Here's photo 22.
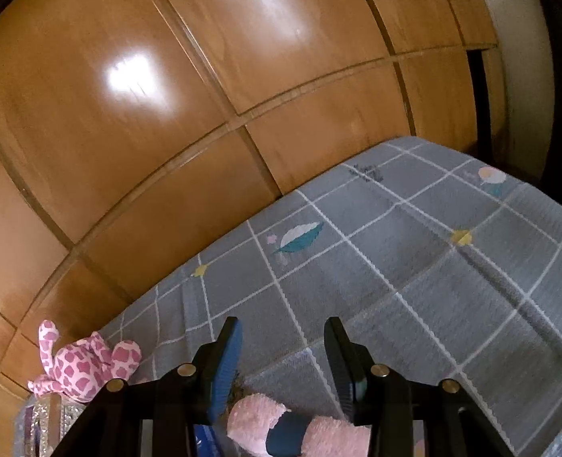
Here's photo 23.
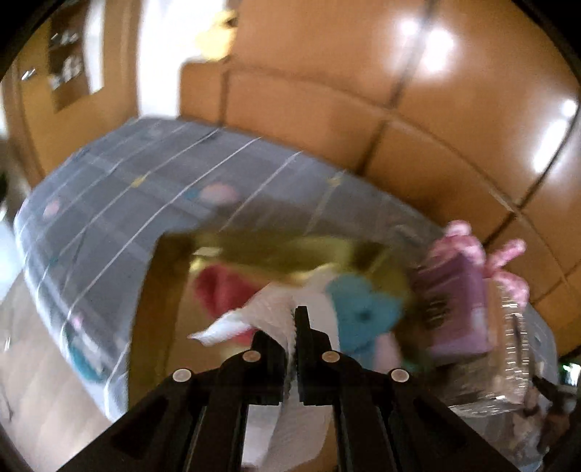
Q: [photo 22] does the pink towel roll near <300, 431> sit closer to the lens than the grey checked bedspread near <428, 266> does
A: yes
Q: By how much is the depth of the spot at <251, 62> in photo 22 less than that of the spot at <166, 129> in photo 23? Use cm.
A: 11.1 cm
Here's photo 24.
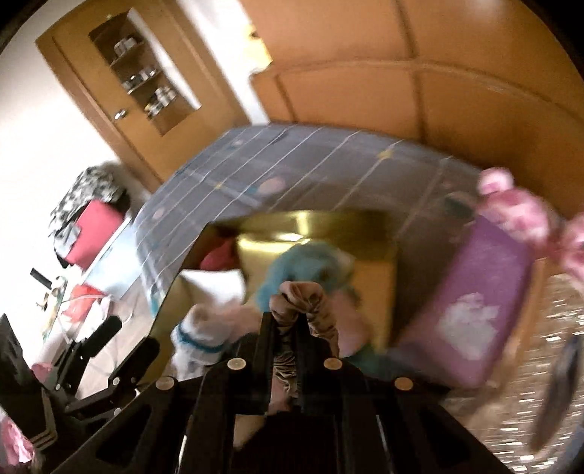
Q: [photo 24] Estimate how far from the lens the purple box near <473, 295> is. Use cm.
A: about 10.7 cm
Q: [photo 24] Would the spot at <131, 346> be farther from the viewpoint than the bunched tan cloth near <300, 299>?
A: yes
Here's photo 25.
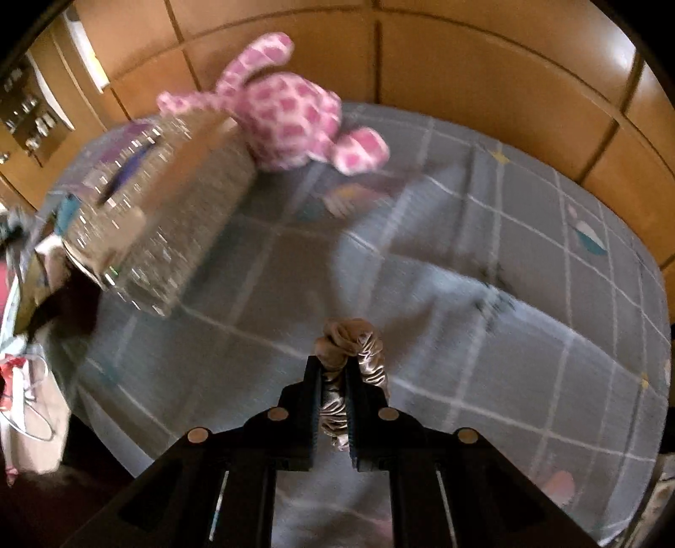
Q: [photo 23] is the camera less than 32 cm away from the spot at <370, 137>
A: no
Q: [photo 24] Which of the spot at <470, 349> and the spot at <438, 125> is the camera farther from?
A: the spot at <438, 125>
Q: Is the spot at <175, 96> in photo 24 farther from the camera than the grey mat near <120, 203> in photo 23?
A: yes
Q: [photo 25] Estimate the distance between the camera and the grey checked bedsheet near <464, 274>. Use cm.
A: about 20.4 cm
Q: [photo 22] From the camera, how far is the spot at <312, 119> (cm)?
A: about 43.3 cm
